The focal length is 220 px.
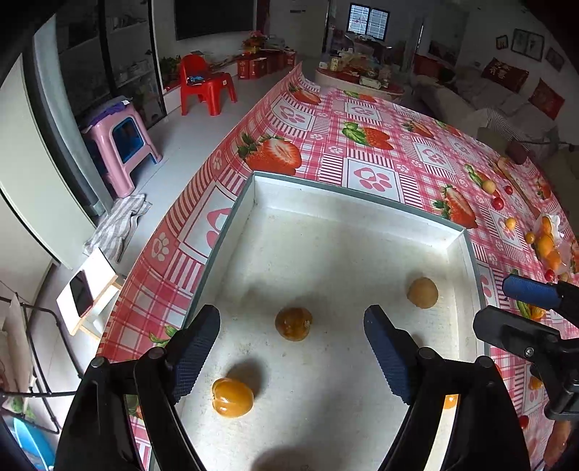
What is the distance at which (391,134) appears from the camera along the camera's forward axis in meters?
0.332

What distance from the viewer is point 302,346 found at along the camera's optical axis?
5.34 inches

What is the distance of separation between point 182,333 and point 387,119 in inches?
18.98

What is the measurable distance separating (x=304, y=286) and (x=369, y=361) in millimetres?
72

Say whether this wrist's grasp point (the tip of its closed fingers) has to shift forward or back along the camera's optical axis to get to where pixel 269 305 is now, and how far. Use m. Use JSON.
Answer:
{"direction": "forward", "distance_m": 0.019}

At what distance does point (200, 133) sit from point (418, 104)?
2711mm

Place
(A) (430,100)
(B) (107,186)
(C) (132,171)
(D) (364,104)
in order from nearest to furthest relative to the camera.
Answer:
(D) (364,104), (B) (107,186), (C) (132,171), (A) (430,100)

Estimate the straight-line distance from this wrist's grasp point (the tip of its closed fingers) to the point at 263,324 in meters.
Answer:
0.027

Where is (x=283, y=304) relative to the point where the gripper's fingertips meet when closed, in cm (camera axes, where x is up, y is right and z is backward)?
(-0.5, -0.5, -2.0)

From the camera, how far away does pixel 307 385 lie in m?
0.121

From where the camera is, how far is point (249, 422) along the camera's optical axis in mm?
104

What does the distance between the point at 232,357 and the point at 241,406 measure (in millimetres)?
36

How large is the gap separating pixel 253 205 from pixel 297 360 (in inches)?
5.20

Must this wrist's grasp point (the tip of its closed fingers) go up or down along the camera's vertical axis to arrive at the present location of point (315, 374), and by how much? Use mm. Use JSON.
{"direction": "down", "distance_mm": 45}

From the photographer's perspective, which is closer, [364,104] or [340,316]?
[340,316]

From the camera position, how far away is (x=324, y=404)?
0.114 metres

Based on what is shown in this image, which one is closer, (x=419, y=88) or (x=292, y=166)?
(x=292, y=166)

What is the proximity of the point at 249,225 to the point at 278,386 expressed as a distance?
0.127 m

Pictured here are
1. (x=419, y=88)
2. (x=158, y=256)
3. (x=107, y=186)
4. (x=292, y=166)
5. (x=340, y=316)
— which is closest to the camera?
(x=158, y=256)

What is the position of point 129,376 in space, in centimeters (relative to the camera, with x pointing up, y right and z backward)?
(-4.8, -6.1, -5.7)

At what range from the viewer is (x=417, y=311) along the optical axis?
0.154 m

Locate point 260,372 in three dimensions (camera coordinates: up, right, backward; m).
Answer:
(-0.078, -0.019, -0.124)

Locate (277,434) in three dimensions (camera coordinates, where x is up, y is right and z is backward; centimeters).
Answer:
(-11.4, -0.9, -10.1)

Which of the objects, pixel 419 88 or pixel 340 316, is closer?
pixel 340 316

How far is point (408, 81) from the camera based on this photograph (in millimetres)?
2499

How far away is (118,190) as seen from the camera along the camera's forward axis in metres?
0.917

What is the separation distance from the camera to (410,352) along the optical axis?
7.1cm
